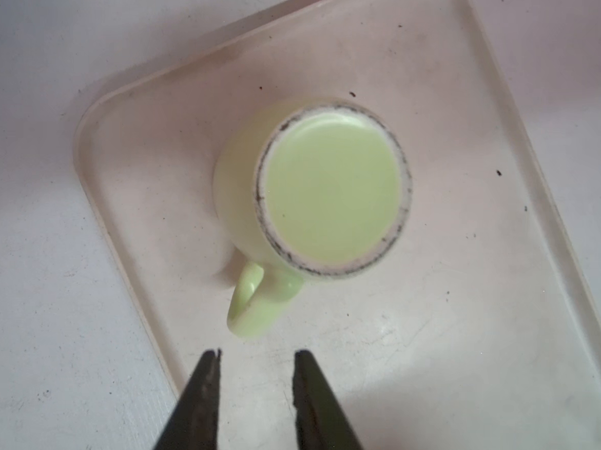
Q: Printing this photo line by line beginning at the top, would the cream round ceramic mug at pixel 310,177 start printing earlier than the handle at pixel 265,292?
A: yes
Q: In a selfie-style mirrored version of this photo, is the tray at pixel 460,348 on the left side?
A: yes
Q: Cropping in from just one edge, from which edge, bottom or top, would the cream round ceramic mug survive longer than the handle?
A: bottom
